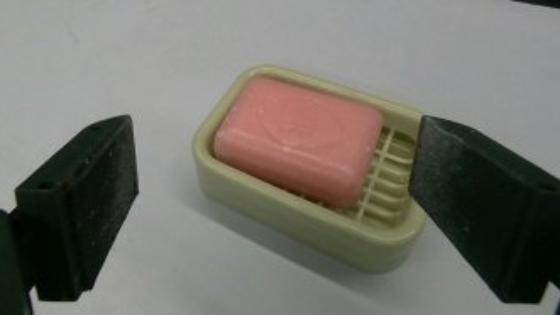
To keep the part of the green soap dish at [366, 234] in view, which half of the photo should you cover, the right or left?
left
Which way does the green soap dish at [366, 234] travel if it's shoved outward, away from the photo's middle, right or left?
right
